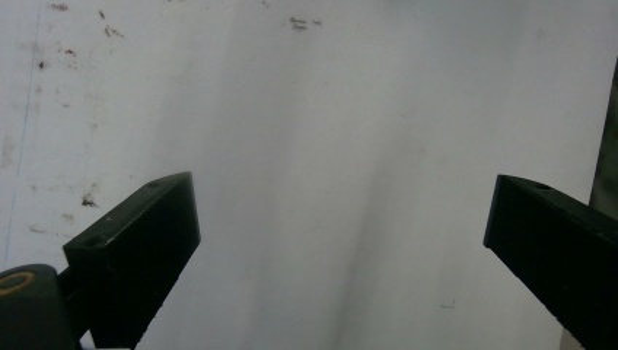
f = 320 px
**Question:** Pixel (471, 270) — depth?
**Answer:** 16.4 centimeters.

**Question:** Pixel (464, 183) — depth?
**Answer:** 16.3 centimeters.

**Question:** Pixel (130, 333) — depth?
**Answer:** 6.7 centimeters.

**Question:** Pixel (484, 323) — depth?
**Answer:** 16.4 centimeters.

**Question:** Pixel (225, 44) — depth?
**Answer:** 16.4 centimeters.

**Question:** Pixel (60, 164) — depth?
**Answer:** 16.7 centimeters.

